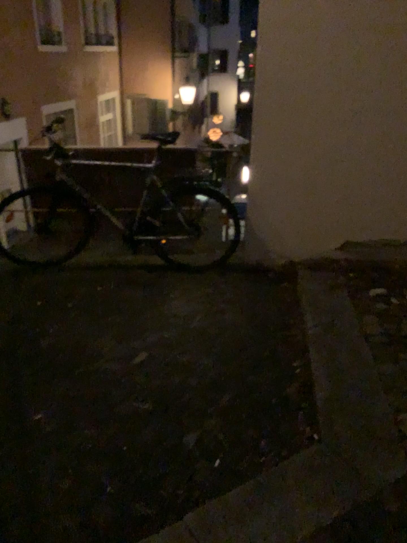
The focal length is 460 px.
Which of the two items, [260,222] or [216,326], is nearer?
[216,326]

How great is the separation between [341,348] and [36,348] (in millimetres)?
1700

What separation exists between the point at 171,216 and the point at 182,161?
1.36ft

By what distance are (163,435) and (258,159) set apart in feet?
6.51

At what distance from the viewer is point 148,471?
5.98 ft

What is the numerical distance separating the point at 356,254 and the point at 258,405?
5.53 feet

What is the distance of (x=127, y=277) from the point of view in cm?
343

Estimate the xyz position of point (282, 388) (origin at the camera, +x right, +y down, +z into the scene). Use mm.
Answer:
(396, 613, 2277)

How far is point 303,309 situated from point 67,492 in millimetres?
1761

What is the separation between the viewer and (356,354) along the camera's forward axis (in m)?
2.36

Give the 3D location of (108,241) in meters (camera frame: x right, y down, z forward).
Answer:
(-0.76, -0.19, 3.66)

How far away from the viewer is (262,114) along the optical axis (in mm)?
3051

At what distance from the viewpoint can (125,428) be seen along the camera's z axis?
6.70 ft

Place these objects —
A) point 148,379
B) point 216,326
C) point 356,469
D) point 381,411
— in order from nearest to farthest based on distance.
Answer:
point 356,469 → point 381,411 → point 148,379 → point 216,326

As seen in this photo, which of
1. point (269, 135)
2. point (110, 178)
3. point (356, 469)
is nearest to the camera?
point (356, 469)

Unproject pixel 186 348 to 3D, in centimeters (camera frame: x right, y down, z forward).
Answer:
(-9, 47, 262)

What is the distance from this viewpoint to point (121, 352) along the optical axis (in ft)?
8.44

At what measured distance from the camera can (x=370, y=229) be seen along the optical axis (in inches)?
130

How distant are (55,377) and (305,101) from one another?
7.51 ft

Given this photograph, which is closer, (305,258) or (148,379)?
(148,379)

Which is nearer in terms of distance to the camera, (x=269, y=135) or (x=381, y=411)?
(x=381, y=411)

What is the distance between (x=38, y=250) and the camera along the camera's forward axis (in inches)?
141

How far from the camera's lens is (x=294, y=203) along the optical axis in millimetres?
3301
